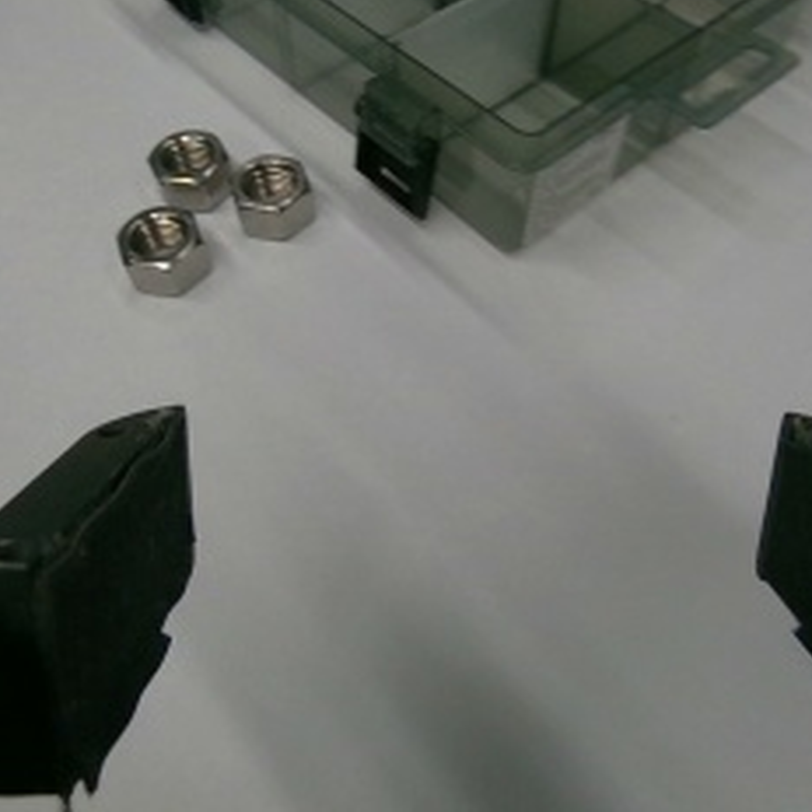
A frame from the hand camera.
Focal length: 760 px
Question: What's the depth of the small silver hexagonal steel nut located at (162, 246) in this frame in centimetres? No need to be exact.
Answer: 21 cm

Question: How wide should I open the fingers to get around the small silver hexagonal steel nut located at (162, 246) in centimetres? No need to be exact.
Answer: 2 cm

